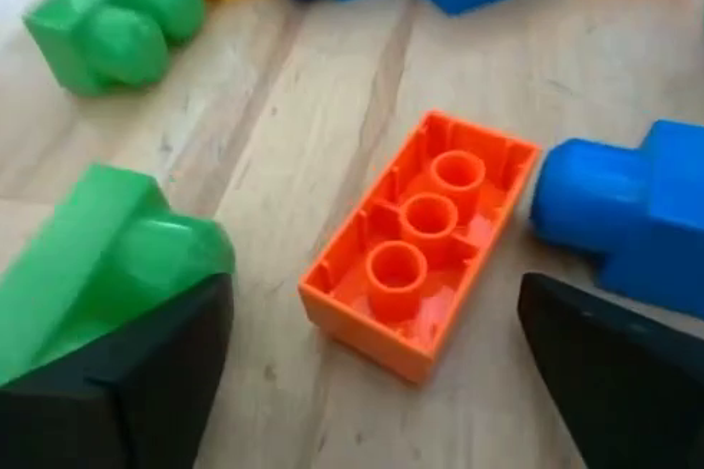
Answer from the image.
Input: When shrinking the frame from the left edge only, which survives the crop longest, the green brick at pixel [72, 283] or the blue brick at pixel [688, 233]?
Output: the blue brick
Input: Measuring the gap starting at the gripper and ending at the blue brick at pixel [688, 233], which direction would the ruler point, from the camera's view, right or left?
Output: right
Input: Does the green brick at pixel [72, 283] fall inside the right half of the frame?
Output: no
